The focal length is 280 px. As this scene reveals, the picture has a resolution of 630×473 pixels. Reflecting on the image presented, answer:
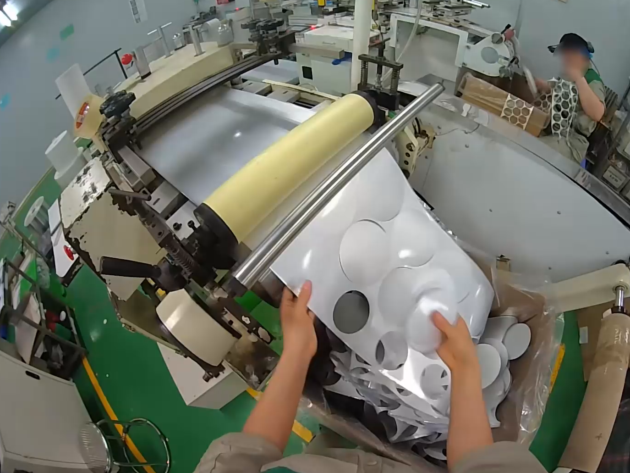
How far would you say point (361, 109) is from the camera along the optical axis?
50.3cm

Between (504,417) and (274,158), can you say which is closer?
(274,158)

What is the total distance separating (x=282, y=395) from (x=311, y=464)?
12.6 centimetres

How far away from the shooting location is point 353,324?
76.8 cm

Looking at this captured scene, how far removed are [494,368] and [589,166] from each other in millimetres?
2330

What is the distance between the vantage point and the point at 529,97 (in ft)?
4.303

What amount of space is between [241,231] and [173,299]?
17.4 cm

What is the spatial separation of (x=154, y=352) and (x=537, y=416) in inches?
83.39

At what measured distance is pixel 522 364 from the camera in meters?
0.577

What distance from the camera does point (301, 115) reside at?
25.38 inches

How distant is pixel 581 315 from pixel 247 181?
1915mm

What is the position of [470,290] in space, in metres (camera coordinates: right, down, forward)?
(0.379, 0.130, 0.611)

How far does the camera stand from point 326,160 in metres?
0.456

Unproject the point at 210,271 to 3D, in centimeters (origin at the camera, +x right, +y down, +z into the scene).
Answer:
(-15.1, 4.7, 38.3)

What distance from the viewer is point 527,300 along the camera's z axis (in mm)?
610

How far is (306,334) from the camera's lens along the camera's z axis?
408mm

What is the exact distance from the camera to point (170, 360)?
1.085 meters

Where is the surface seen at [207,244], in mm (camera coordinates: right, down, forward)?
(-154, 9, 381)

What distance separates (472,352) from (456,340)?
1.43 inches
